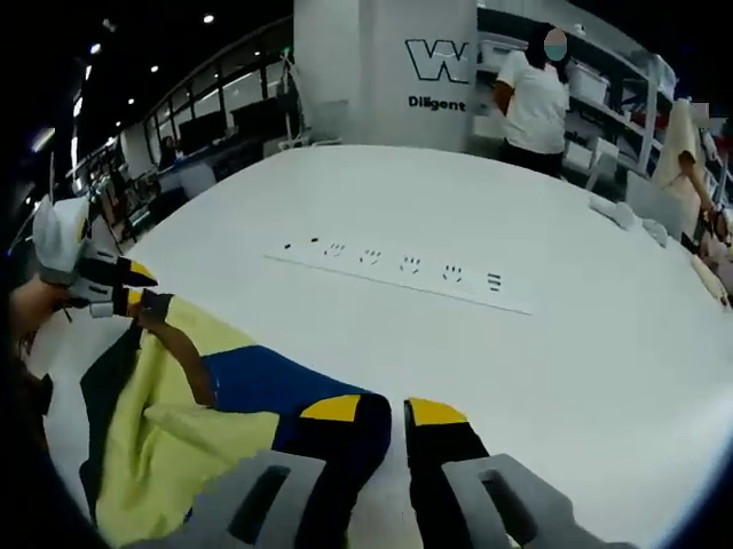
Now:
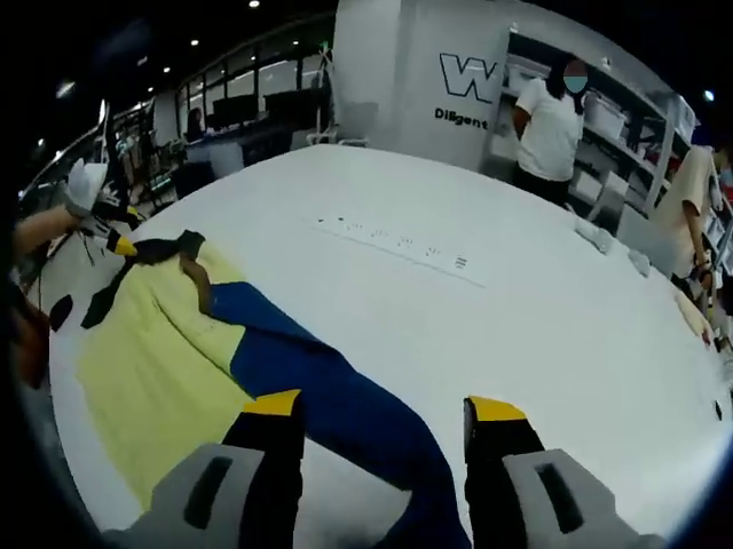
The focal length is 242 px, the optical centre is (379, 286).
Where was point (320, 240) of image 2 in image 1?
[290, 279]
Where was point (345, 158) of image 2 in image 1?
[320, 160]
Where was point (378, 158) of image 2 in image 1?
[356, 154]
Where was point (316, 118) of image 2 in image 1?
[286, 125]
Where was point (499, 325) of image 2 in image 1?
[559, 372]
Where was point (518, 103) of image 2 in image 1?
[499, 78]
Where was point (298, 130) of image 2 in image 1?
[269, 140]
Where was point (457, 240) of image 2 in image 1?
[477, 248]
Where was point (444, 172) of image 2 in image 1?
[435, 159]
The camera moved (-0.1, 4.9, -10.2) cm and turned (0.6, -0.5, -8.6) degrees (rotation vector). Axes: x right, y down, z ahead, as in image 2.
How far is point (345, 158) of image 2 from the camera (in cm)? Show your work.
Match in image 1: (320, 160)
Lens distortion: too large to triangulate
Depth ≈ 71.0 cm
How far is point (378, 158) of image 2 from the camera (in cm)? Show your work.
Match in image 1: (356, 154)
Lens distortion: too large to triangulate
Depth ≈ 73.4 cm
